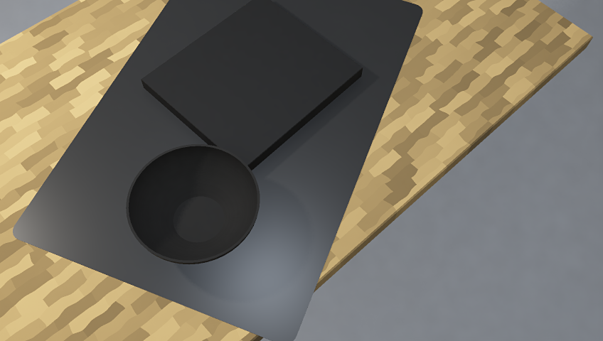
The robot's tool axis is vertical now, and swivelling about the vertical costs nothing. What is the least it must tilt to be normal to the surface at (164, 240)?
40 deg
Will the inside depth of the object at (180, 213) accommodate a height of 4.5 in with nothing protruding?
no
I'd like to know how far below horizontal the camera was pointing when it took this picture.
60 deg
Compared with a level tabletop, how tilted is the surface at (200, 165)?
49 deg
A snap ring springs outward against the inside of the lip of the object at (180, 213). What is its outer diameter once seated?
6.1 in
